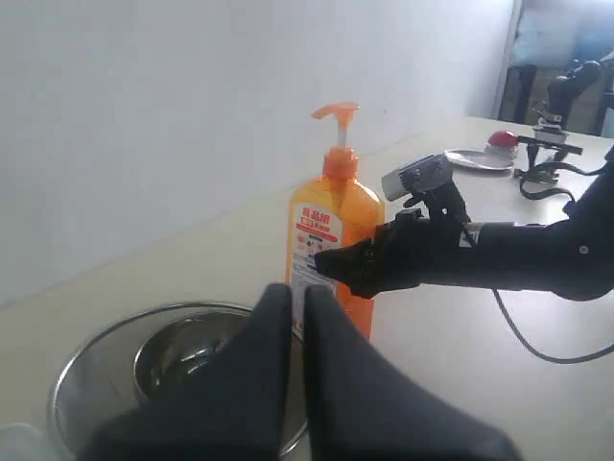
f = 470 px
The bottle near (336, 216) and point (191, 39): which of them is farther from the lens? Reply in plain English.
Of the bottle near (336, 216) and point (191, 39), the more distant from the viewpoint is point (191, 39).
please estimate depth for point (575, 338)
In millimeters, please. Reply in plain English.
Point (575, 338) lies at roughly 594 millimeters from the camera.
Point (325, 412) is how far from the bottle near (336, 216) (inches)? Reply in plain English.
As the crow flies, the bottle near (336, 216) to point (325, 412) is 15.6 inches.
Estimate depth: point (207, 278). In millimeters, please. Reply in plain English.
The range from the camera to point (207, 278) is 708 millimeters.
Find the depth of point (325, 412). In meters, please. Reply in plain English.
Point (325, 412) lies at roughly 0.066 meters from the camera.
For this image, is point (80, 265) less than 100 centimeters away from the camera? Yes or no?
Yes.
